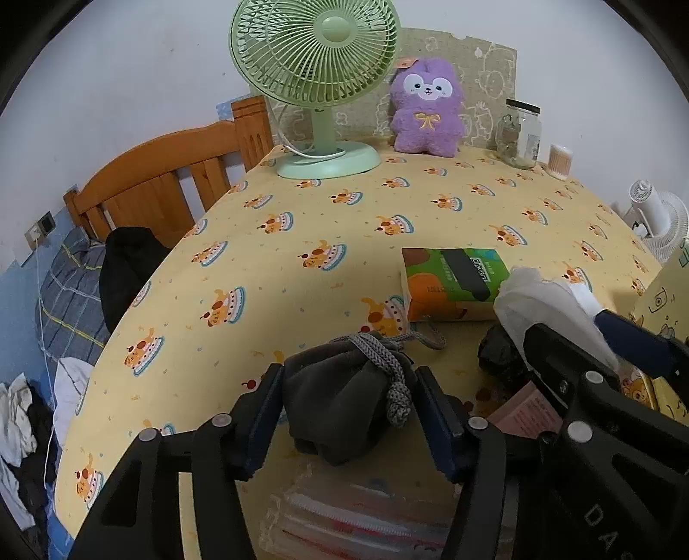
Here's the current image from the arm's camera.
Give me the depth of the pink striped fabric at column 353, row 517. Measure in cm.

About 7.6 centimetres

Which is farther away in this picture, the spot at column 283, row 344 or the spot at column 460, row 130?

The spot at column 460, row 130

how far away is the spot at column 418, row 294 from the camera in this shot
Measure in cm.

About 14.4 centimetres

